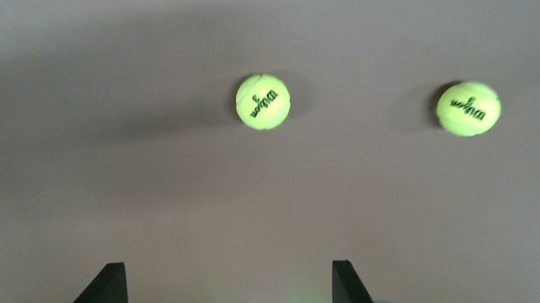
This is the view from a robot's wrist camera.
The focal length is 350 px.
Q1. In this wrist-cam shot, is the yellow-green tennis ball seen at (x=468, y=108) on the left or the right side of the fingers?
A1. Right.

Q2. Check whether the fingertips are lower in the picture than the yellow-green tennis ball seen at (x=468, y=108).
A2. Yes.

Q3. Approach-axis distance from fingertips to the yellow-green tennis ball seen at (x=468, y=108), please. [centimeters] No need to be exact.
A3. 26cm.

